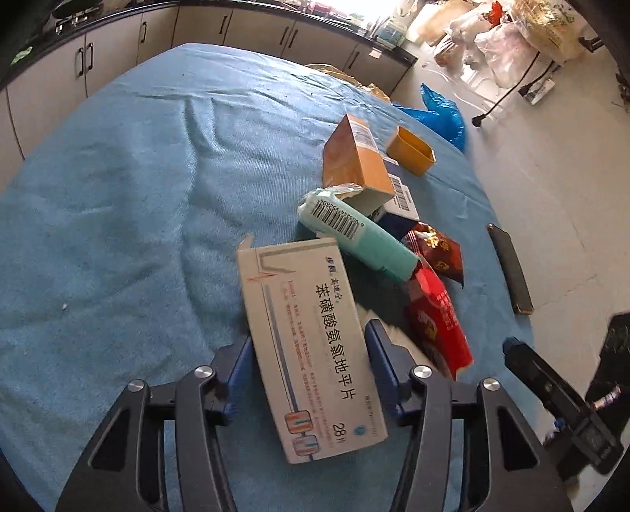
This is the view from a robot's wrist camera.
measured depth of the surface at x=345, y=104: 32 cm
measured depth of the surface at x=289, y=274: 11 cm
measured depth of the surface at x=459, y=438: 13 cm
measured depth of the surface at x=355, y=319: 11 cm
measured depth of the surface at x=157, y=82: 19 cm
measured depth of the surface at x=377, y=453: 11 cm
